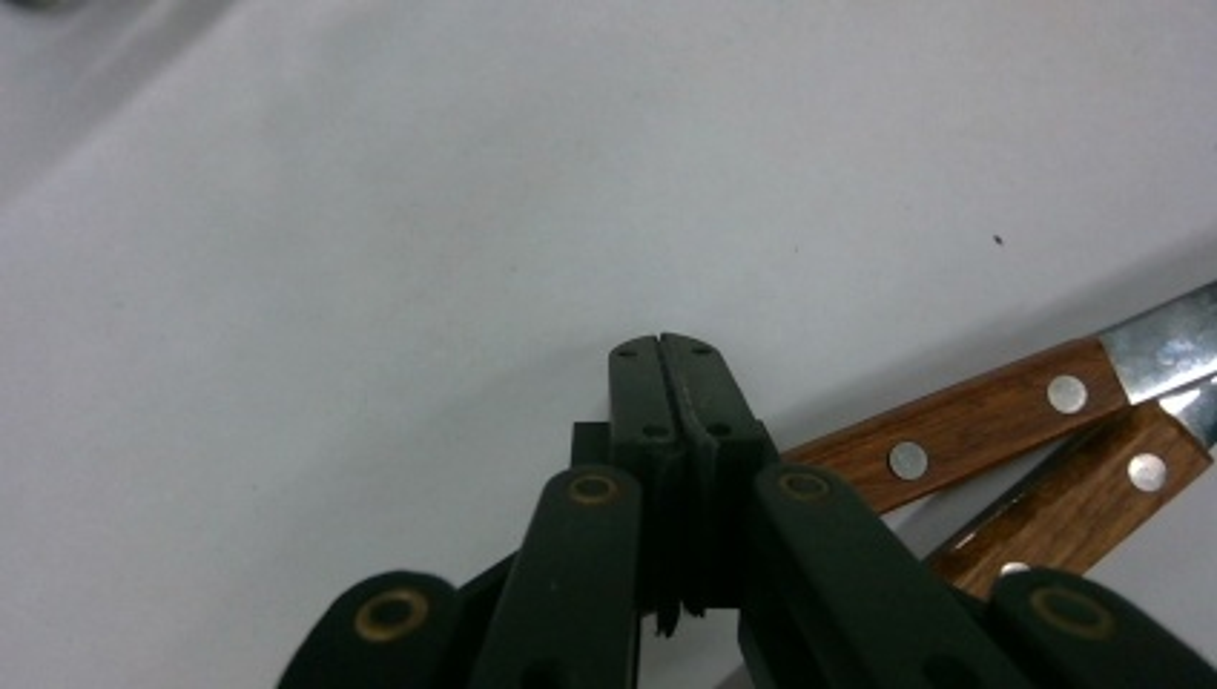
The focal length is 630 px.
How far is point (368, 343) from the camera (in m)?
0.113
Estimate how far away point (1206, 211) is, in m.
0.115
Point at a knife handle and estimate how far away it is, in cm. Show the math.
Position in the image: (985, 420)
Edges: (941, 390), (973, 473)
Span in the image = √((973 - 941)² + (473 - 390)²) = 89 px
Real span ≈ 1.5 cm
Distance from the camera = focal length × real span / span in the image = 630 × 1.5 / 89 = 10.6 cm
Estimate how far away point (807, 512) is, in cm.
6.3
